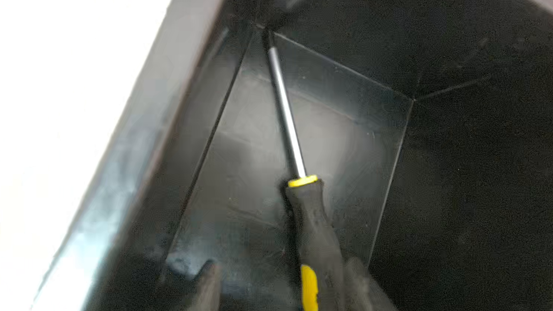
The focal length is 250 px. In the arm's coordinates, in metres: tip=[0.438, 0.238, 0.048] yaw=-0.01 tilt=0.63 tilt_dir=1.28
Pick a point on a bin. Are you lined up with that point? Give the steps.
Bin: pixel (482, 48)
Where the gripper would land if lowered straight down: (275, 249)
Gap right in the picture: about 0.061 m
Gap up in the picture: about 0.077 m
Picture right, in the arm's axes = (cos(yaw), sin(yaw)) = (cos(-0.01), sin(-0.01)) = (1.000, -0.010)
Picture up, in the arm's axes = (-sin(yaw), cos(yaw)) = (0.010, 1.000)
Move = gap right * picture right + gap up * picture up = 0.061 * (1.000, -0.010) + 0.077 * (0.010, 1.000) = (0.062, 0.076) m
New position = tip + move = (0.438, 0.238) + (0.062, 0.076) = (0.500, 0.314) m
Distance to move = sqrt(0.062^2 + 0.076^2) = 0.098 m
Lined up (within 0.02 m)? 0.098 >= 0.02, so no
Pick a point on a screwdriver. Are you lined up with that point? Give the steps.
Screwdriver: pixel (309, 220)
Where the gripper would land if lowered straight down: (275, 249)
Gap right in the picture: about 0.016 m
Gap up in the picture: about 0.014 m
Picture right, in the arm's axes = (cos(yaw), sin(yaw)) = (cos(-0.01), sin(-0.01)) = (1.000, -0.010)
Picture up, in the arm's axes = (-sin(yaw), cos(yaw)) = (0.010, 1.000)
Move = gap right * picture right + gap up * picture up = 0.016 * (1.000, -0.010) + 0.014 * (0.010, 1.000) = (0.016, 0.014) m
New position = tip + move = (0.438, 0.238) + (0.016, 0.014) = (0.454, 0.252) m
Distance to move = sqrt(0.016^2 + 0.014^2) = 0.021 m
Lined up (within 0.02 m)? 0.021 >= 0.02, so no
